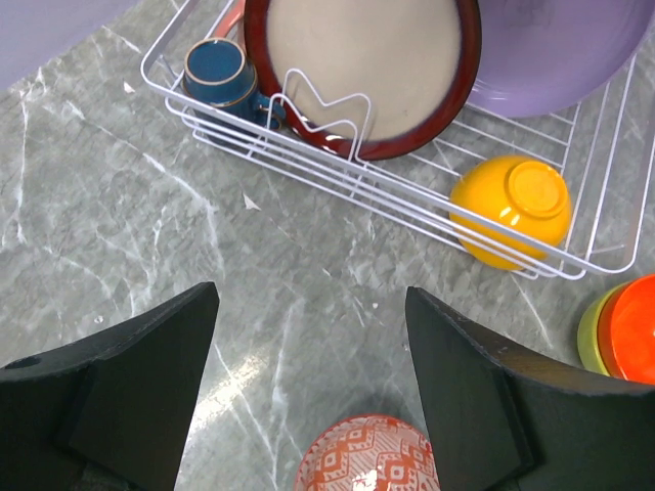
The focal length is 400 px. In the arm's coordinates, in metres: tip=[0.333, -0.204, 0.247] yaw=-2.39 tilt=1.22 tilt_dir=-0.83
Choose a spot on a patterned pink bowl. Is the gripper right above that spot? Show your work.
Patterned pink bowl: at (372, 452)
Going straight down, the gripper lands at: (309, 352)
Offset right in the image ≈ 0.054 m
Offset up in the image ≈ -0.082 m
Image right, in the arm's axes = (cos(yaw), sin(yaw)) = (cos(-2.39), sin(-2.39)) = (-0.731, -0.683)
Image up, in the arm's axes = (-sin(yaw), cos(yaw)) = (0.683, -0.731)
Move = offset right × image right + offset up × image up = 0.054 × (-0.731, -0.683) + (-0.082) × (0.683, -0.731) = (-0.095, 0.023) m
Goal = tip + move = (0.333, -0.204) + (-0.095, 0.023) = (0.238, -0.181) m
Length of the move = √((-0.095)² + 0.023²) = 0.098 m
Lined up (within 0.02 m)? 0.098 ≥ 0.02, so no
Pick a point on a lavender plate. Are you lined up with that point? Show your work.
Lavender plate: at (551, 51)
Going straight down, the gripper lands at: (309, 352)
Offset right in the image ≈ 0.222 m
Offset up in the image ≈ 0.274 m
Image right, in the arm's axes = (cos(yaw), sin(yaw)) = (cos(-2.39), sin(-2.39)) = (-0.731, -0.683)
Image up, in the arm's axes = (-sin(yaw), cos(yaw)) = (0.683, -0.731)
Move = offset right × image right + offset up × image up = 0.222 × (-0.731, -0.683) + 0.274 × (0.683, -0.731) = (0.025, -0.352) m
Goal = tip + move = (0.333, -0.204) + (0.025, -0.352) = (0.358, -0.556) m
Length of the move = √(0.025² + (-0.352)²) = 0.353 m
Lined up (within 0.02 m)? 0.353 ≥ 0.02, so no
